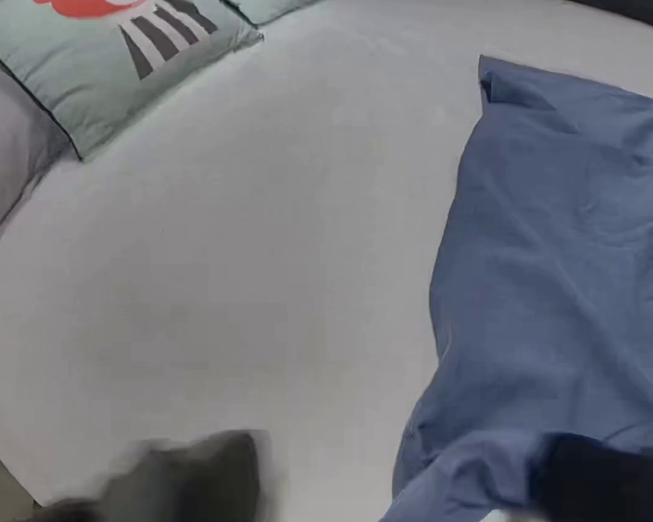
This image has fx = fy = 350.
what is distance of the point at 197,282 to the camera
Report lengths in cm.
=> 21.5
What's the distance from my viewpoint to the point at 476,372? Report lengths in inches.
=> 5.4
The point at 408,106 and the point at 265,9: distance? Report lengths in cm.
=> 65.9
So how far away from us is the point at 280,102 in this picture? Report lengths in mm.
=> 361
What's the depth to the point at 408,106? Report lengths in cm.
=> 30.7
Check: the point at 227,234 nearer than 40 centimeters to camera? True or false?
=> True
